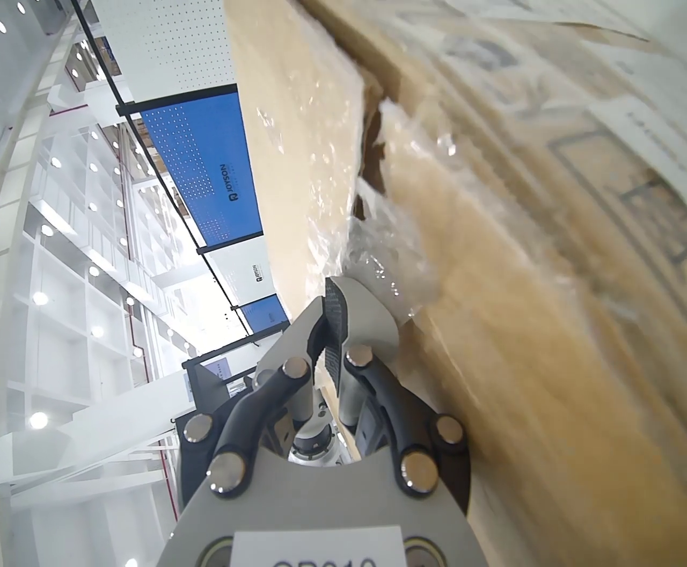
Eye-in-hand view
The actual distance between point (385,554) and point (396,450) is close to 0.8 inches.
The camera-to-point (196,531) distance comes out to 2.0 inches.
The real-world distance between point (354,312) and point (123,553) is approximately 208.2 inches.
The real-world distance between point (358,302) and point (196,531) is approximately 3.0 inches.
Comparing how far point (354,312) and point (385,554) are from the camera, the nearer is point (385,554).
